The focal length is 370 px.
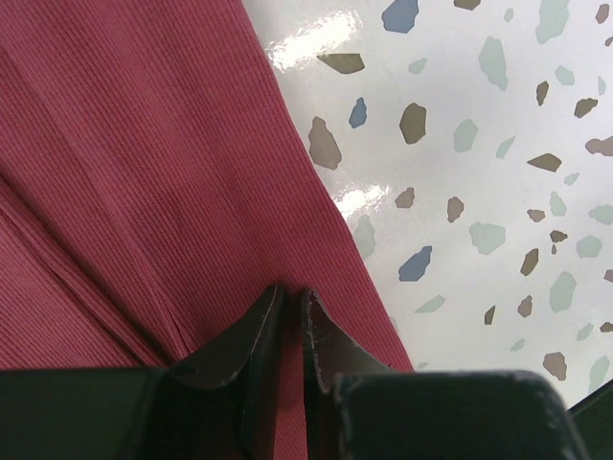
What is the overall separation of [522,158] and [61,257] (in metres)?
0.191

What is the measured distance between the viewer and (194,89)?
12.6cm

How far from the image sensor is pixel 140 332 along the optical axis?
0.455 ft

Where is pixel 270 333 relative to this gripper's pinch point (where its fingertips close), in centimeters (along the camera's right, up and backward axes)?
(-0.3, -0.3, 4.6)

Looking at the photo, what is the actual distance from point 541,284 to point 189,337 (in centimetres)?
16.7

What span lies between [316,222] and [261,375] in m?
0.070

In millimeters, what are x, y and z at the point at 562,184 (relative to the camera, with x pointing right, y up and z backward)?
(119, 23, -176)

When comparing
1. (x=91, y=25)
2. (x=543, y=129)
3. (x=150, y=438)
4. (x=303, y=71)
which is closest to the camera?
(x=150, y=438)

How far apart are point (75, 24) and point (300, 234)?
9.9 centimetres

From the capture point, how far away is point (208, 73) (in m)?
0.126

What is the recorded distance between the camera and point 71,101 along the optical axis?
0.390ft

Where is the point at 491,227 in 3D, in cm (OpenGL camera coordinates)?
(8.3, 0.3, -17.1)

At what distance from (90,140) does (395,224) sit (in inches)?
4.65

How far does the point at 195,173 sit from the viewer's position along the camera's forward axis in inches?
5.16

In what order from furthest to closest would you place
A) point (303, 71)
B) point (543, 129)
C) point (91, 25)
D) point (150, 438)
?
point (543, 129) > point (303, 71) > point (91, 25) > point (150, 438)

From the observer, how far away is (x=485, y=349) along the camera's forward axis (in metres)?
0.183

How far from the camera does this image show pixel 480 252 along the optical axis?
17.2 centimetres

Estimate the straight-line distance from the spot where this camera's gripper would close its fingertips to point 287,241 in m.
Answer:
0.022

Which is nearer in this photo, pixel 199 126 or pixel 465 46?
pixel 199 126

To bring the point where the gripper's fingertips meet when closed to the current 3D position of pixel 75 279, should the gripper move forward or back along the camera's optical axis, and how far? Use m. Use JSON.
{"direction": "back", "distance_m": 0.021}

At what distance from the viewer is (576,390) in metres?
0.202

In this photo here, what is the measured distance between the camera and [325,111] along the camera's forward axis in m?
0.145

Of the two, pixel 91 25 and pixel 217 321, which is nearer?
pixel 91 25

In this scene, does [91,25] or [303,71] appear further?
[303,71]

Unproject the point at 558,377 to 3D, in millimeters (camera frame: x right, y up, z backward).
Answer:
(131, -77, -197)

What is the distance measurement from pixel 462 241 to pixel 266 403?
0.114m

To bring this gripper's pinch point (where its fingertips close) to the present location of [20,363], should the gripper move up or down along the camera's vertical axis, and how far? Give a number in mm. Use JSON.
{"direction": "down", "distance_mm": 21}
